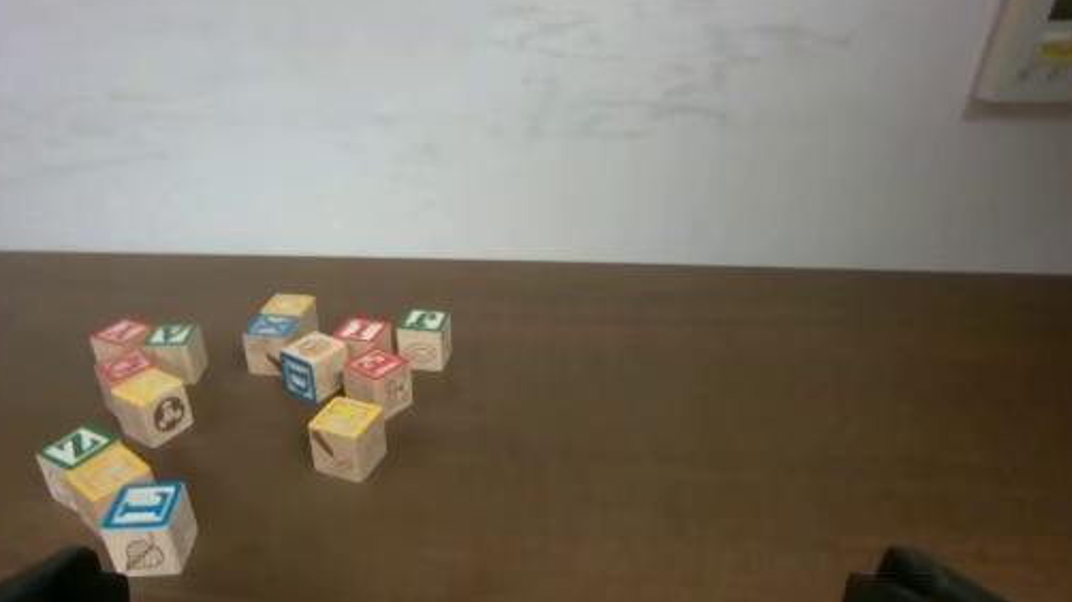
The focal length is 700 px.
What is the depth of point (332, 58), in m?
0.560
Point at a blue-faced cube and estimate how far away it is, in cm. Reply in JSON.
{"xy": [150, 519], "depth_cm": 30.7}
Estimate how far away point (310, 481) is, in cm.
37.1
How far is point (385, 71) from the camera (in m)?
0.560
